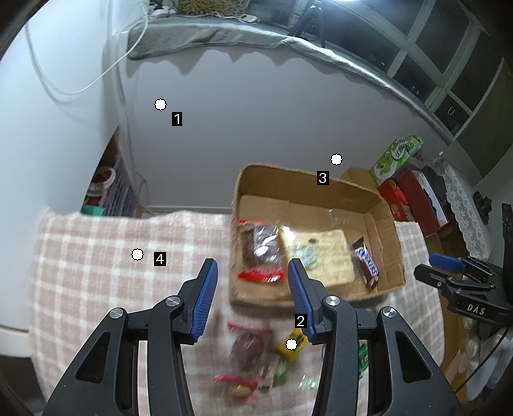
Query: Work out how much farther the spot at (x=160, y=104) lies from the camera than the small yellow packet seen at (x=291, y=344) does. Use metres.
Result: 0.283 m
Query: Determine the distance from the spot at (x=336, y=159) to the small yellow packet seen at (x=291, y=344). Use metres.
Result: 0.782 m
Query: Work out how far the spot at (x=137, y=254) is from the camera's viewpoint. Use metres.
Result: 0.218 m
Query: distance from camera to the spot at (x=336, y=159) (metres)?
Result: 0.792 m
